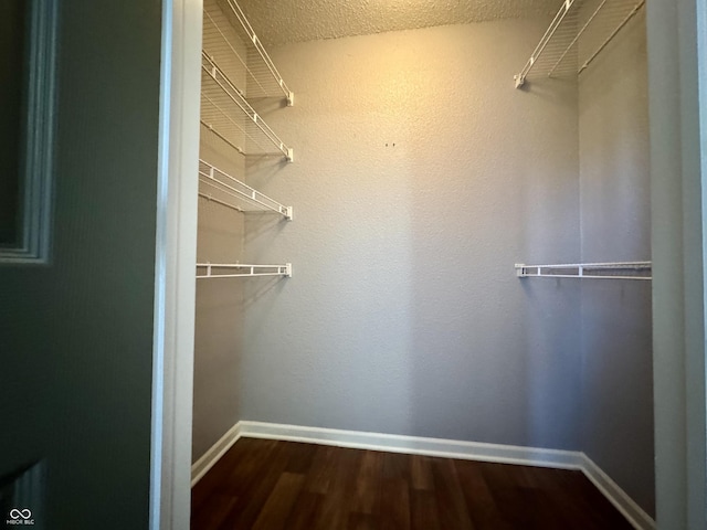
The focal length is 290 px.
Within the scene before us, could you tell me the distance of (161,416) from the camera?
0.50m

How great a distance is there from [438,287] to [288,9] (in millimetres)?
1645

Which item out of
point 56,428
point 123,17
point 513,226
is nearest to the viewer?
point 56,428

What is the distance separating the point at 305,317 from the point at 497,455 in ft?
4.05

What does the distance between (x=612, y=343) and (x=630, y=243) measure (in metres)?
0.43

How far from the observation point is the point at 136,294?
443 mm

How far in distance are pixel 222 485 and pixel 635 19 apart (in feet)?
8.39

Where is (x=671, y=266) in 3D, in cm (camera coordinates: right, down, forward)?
(55, 0, 50)

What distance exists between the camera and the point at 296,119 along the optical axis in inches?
67.4

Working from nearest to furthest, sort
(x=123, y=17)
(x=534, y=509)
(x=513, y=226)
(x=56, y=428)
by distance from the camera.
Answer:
1. (x=56, y=428)
2. (x=123, y=17)
3. (x=534, y=509)
4. (x=513, y=226)

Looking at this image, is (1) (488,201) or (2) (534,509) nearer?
(2) (534,509)

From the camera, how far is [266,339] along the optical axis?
1717mm

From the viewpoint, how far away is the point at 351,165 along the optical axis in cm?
166

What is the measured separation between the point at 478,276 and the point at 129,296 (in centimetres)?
150

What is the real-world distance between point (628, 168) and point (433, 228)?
802 mm

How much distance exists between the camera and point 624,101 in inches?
46.4

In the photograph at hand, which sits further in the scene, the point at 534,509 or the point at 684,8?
the point at 534,509

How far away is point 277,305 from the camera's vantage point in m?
1.71

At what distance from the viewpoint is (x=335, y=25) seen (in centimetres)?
161

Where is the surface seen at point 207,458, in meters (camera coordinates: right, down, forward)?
(-0.71, 0.94, 1.42)

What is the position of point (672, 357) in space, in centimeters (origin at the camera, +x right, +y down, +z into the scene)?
(55, 16, 50)

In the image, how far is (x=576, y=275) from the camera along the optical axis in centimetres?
136

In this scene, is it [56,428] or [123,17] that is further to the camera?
[123,17]
